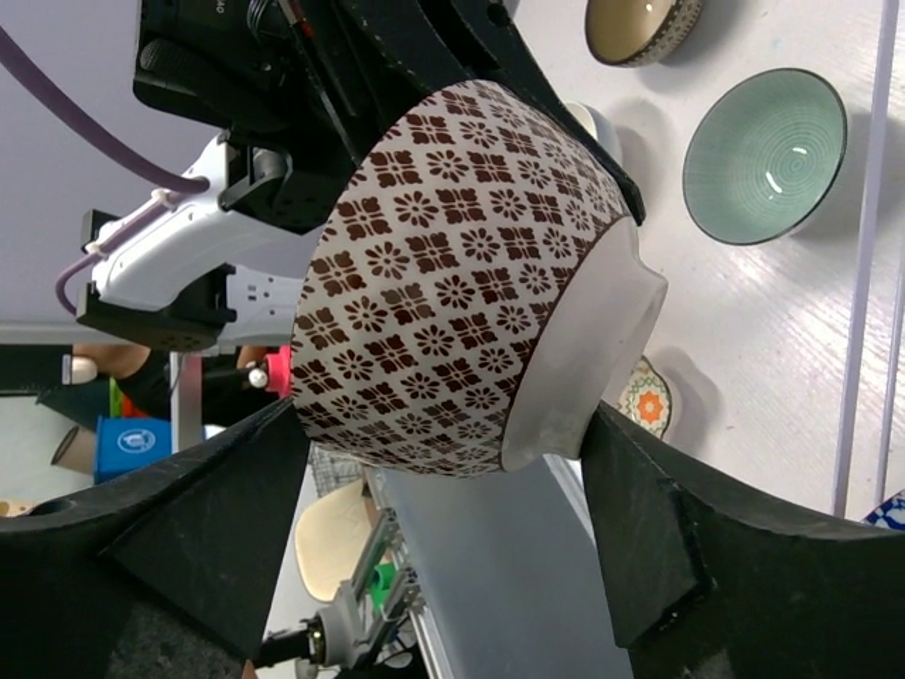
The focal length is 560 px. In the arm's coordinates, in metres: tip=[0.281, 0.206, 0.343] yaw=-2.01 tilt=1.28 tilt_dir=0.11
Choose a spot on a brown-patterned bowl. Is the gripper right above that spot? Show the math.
Brown-patterned bowl: pixel (482, 297)
Going straight down, the gripper lands: right of the picture
Offset right in the picture: about 0.043 m, ignoring height (the point only appears left of the landing spot because of the viewpoint)
Offset up in the picture: about 0.023 m
Picture right, in the arm's axes = (cos(yaw), sin(yaw)) = (cos(-2.01), sin(-2.01)) = (-0.425, -0.905)
Picture up, in the arm's axes = (-sin(yaw), cos(yaw)) = (0.905, -0.425)
Move = offset right * picture right + offset up * picture up = 0.043 * (-0.425, -0.905) + 0.023 * (0.905, -0.425) = (0.003, -0.049) m
New position = tip + move = (0.281, 0.206) + (0.003, -0.049) = (0.284, 0.157) m
Length of the move = sqrt(0.003^2 + (-0.049)^2) = 0.049 m
Lined up (within 0.02 m)? 0.049 >= 0.02, so no
